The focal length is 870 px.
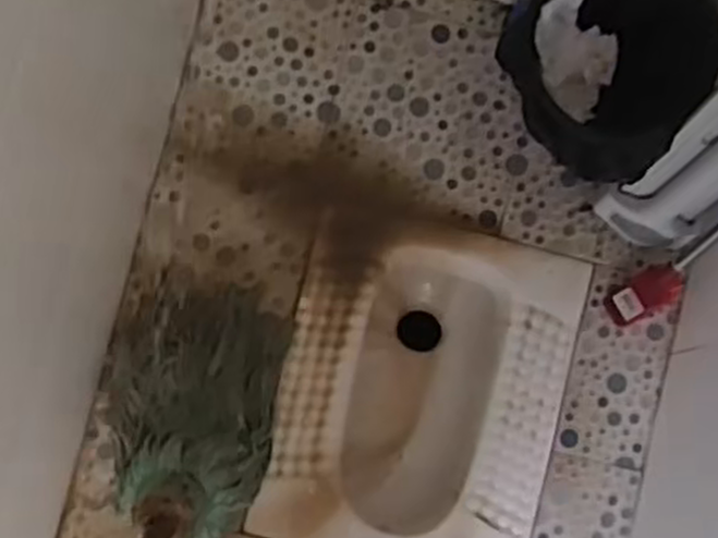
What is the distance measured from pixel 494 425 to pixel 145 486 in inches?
20.65

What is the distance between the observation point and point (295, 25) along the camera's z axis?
4.381ft

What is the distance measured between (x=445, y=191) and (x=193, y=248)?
375mm

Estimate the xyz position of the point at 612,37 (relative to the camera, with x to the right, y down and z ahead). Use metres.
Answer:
(0.339, -0.299, 1.229)

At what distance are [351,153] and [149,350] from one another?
409mm

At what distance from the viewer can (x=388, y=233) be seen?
1.300 m

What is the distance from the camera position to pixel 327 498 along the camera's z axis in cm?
121.1

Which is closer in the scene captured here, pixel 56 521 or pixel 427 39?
pixel 56 521

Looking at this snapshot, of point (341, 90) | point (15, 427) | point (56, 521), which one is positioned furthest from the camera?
point (341, 90)

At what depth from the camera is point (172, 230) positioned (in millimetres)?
1256

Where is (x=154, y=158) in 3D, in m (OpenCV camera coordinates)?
(-0.283, -0.146, 1.238)

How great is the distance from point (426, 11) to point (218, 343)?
1.880 ft

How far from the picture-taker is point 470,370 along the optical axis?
134.4 cm

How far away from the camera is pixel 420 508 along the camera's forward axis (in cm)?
125.0

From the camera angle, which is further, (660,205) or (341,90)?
(341,90)

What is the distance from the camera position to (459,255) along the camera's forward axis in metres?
1.311

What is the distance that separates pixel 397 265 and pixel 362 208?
0.633 ft

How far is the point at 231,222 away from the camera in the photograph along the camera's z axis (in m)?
1.252

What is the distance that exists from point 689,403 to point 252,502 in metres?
0.626

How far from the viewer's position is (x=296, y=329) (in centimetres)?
125.4

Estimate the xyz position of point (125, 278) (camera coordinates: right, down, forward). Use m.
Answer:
(-0.325, 0.017, 1.224)

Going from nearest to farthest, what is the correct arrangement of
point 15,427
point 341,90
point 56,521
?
point 15,427 < point 56,521 < point 341,90
